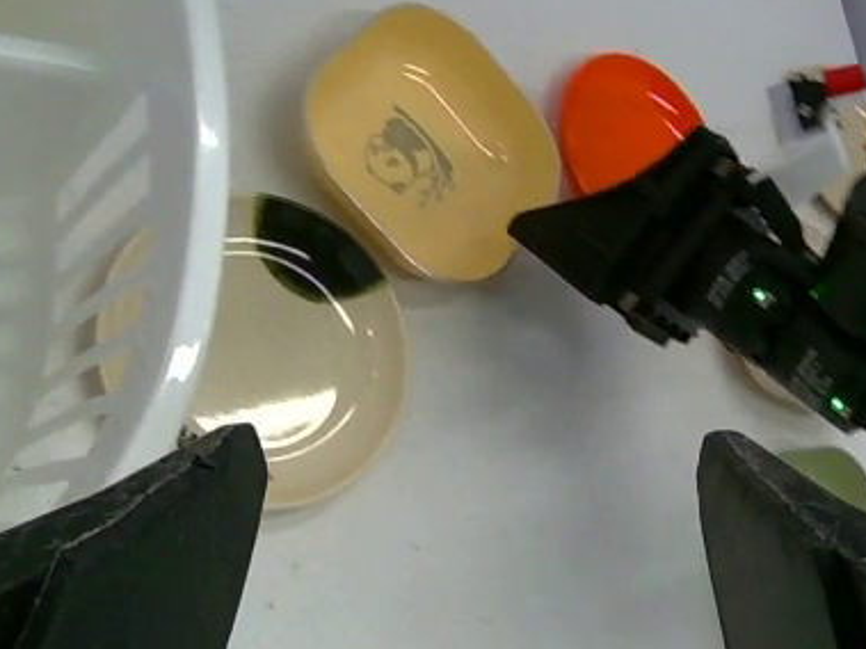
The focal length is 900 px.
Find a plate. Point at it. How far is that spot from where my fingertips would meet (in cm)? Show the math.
Where the fingertips would meet: pixel (476, 448), depth ≈ 14.9 cm
Plate: pixel (305, 350), depth ≈ 44.4 cm
Forward = object depth - fingertip depth = 44.4 - 14.9 = 29.5 cm
Right of the fingertips ≈ -9.5 cm
Down from the fingertips ≈ -1.5 cm
Straight-line distance = sqrt(forward^2 + right^2 + down^2) = sqrt(29.5^2 + (-9.5)^2 + (-1.5)^2) = 31.0 cm
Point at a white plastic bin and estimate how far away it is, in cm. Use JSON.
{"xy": [10, 99], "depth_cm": 31.0}
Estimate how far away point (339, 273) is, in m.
0.457
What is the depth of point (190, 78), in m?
0.270
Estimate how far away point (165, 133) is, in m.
0.280
